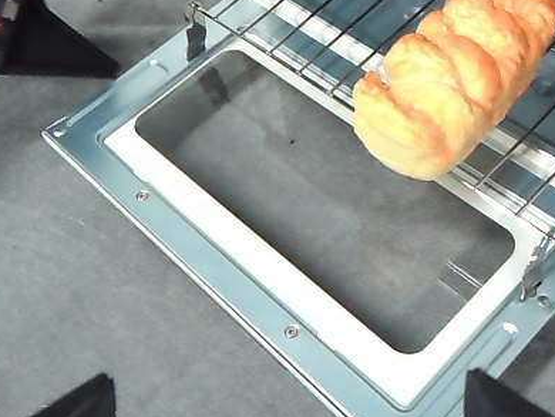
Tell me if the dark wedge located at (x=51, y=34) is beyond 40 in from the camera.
Nope.
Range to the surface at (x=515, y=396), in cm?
About 10.7 cm.
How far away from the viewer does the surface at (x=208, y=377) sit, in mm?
About 346 mm.
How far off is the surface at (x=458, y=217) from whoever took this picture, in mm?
About 378 mm.
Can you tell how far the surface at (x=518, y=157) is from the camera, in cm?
About 33.9 cm.
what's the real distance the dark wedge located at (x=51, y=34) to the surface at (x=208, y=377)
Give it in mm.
About 242 mm.
